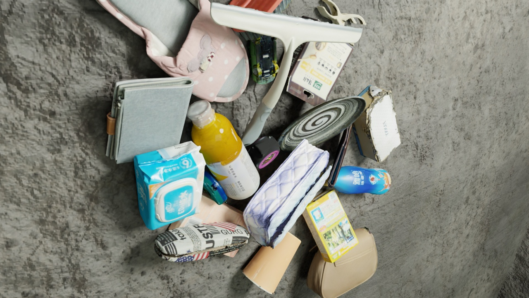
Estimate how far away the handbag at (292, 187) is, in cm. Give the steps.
Edge pixels: (324, 150), (256, 241)
Real size ≈ 21.0 cm
Size in the image = √((324 - 256)² + (241 - 150)²) = 114 px
Focal length ≈ 380 px
Depth = focal length · real size / size in the image = 380 · 21.0 / 114 = 70.0 cm
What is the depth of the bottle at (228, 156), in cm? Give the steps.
Edge pixels: (194, 101), (248, 198)
Real size ≈ 17.5 cm
Size in the image = √((248 - 194)² + (198 - 101)²) = 111 px
Depth = focal length · real size / size in the image = 380 · 17.5 / 111 = 59.9 cm
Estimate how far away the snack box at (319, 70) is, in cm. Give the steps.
Edge pixels: (344, 43), (312, 105)
Real size ≈ 12.2 cm
Size in the image = √((344 - 312)² + (105 - 43)²) = 70 px
Depth = focal length · real size / size in the image = 380 · 12.2 / 70 = 66.2 cm
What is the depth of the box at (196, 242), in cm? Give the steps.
Edge pixels: (154, 249), (249, 233)
Real size ≈ 15.6 cm
Size in the image = √((249 - 154)² + (249 - 233)²) = 96 px
Depth = focal length · real size / size in the image = 380 · 15.6 / 96 = 61.8 cm
